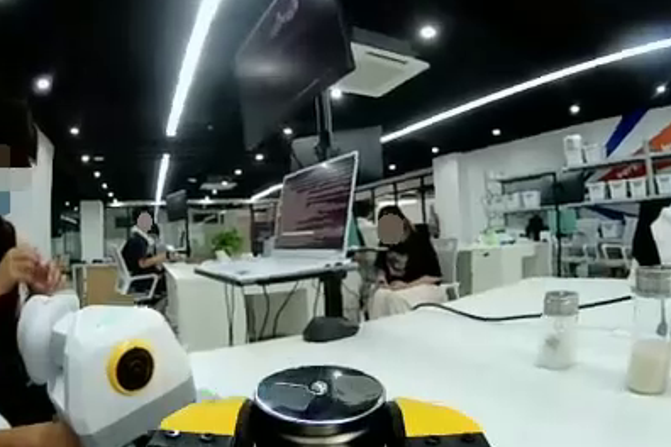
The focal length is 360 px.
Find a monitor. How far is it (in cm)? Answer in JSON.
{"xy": [317, 193], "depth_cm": 87.7}
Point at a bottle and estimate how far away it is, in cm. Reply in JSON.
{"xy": [558, 303], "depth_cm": 33.5}
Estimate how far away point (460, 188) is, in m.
5.378
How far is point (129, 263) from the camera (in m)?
3.335
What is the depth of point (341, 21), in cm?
61.2
